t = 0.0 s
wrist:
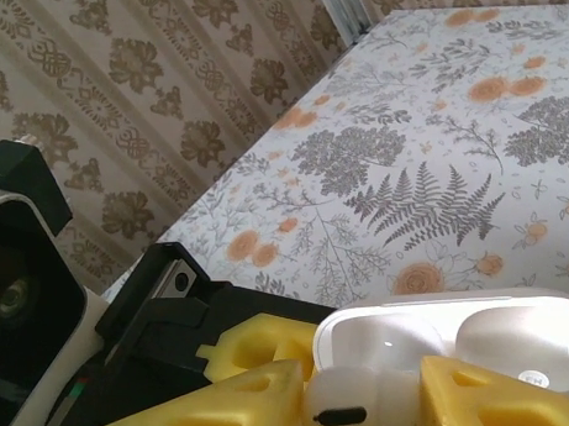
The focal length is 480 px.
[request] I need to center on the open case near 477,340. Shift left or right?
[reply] Right.
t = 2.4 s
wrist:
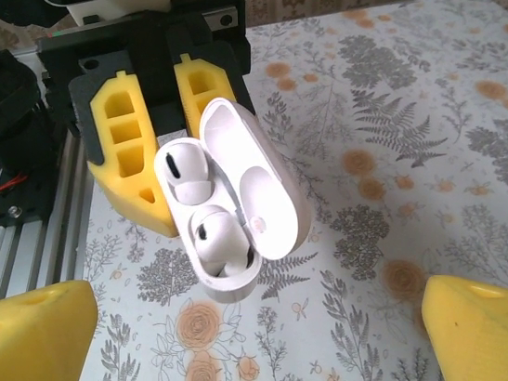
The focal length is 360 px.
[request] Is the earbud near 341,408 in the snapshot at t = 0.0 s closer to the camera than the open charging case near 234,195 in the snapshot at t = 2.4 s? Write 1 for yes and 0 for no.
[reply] 1
